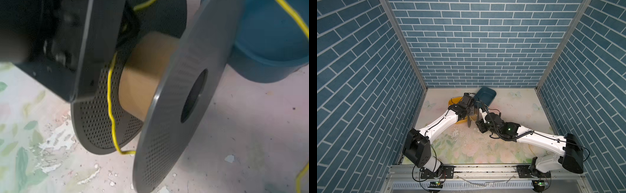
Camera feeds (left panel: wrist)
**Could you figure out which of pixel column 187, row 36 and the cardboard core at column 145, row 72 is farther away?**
Seen from the camera, of pixel column 187, row 36 and the cardboard core at column 145, row 72 the further one is the cardboard core at column 145, row 72.

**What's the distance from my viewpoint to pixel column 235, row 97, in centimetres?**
The distance from the camera to pixel column 235, row 97 is 31.8 centimetres.

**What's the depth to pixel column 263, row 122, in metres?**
Looking through the camera, pixel column 263, row 122 is about 0.300 metres away.

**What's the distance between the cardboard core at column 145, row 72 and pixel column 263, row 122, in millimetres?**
The direct distance between the cardboard core at column 145, row 72 and pixel column 263, row 122 works out to 203 millimetres.

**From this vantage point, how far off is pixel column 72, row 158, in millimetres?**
The range from the camera to pixel column 72, row 158 is 299 millimetres.

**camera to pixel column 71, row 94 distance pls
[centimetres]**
Pixel column 71, row 94 has a depth from the camera of 7.9 centimetres.

